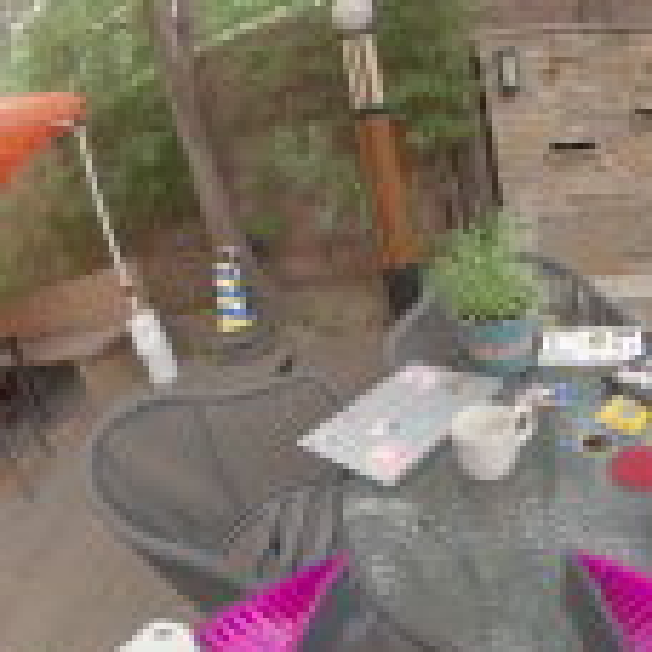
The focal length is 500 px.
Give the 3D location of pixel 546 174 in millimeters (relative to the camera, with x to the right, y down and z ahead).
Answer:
(1469, -1088, 3121)

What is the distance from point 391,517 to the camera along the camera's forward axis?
0.646 m

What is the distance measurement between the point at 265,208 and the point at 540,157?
6.403 feet

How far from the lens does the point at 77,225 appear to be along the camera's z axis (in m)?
3.861

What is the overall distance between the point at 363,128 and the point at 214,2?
164.7 cm

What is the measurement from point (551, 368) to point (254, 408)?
0.713 m

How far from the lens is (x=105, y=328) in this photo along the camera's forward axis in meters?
3.618

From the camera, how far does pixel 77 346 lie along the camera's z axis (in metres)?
3.456

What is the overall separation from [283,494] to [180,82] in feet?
9.899

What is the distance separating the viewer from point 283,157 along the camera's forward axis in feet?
10.800

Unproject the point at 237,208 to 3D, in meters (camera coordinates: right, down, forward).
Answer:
(-0.680, -0.853, 3.581)

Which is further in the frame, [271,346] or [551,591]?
[271,346]

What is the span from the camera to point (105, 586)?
5.938 ft

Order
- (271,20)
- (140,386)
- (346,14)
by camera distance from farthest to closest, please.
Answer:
(140,386), (271,20), (346,14)

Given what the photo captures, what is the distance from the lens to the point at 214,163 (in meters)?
3.424

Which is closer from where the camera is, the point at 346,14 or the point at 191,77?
the point at 346,14

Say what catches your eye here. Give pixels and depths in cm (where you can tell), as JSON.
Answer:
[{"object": "round glass table", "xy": [511, 574]}, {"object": "lamp post", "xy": [363, 82], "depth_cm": 256.0}, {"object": "white mug", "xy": [494, 443], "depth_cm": 61.0}, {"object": "potted green plant", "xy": [483, 288], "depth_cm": 87.0}]

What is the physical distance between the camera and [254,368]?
3.229 m
